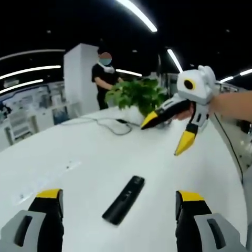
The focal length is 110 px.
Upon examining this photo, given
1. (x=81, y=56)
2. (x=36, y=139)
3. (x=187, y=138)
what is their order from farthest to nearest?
(x=81, y=56)
(x=36, y=139)
(x=187, y=138)

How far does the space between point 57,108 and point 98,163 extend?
2.687 metres

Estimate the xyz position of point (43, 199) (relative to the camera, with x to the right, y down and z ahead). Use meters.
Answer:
(-0.069, 0.061, 0.059)

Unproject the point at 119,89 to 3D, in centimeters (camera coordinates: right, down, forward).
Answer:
(-4.4, -23.6, 69.1)

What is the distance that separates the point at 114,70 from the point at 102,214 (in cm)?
163.4

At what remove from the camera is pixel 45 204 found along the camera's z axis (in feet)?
0.177

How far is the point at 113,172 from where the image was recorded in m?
0.315

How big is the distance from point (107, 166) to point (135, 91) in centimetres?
44.4

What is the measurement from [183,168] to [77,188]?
1.083ft

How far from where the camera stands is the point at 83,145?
487mm

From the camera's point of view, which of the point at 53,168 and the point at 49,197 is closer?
the point at 49,197

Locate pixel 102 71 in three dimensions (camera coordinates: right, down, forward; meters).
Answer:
(-0.312, -0.766, 1.387)

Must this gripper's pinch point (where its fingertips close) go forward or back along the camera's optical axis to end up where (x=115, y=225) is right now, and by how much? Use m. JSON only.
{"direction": "forward", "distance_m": 0.036}

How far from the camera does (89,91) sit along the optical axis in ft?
9.236

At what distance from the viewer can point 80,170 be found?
0.321m

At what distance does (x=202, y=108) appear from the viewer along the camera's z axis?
7.70 inches

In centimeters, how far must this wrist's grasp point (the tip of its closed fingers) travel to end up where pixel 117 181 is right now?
18.7

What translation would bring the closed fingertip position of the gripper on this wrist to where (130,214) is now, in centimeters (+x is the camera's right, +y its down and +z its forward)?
(2.0, 12.6, 6.4)

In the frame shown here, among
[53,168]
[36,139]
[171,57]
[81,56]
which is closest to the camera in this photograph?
[53,168]

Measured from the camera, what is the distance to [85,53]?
8.078ft

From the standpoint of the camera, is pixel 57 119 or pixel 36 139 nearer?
pixel 36 139

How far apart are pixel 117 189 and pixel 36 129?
2.508m

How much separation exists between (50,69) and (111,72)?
3259mm

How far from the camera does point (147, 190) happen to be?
0.805 ft

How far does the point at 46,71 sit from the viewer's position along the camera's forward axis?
2.904m

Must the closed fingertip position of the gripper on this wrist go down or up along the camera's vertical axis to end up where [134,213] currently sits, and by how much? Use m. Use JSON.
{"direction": "down", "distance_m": 0.125}

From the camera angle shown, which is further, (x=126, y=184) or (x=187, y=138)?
(x=126, y=184)
